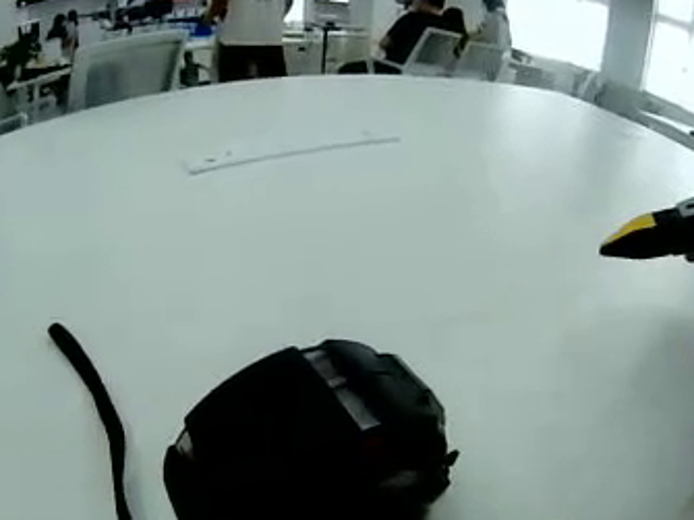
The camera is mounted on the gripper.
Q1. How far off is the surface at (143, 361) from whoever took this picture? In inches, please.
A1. 8.7 inches from the camera.

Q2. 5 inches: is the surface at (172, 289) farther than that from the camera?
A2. Yes.

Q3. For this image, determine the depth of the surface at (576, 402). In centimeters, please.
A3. Looks like 20.4 centimeters.

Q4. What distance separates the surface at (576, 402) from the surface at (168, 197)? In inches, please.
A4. That's roughly 14.8 inches.

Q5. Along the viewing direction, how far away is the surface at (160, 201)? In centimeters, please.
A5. Close to 39.0 centimeters.

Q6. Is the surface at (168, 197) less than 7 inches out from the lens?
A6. No.

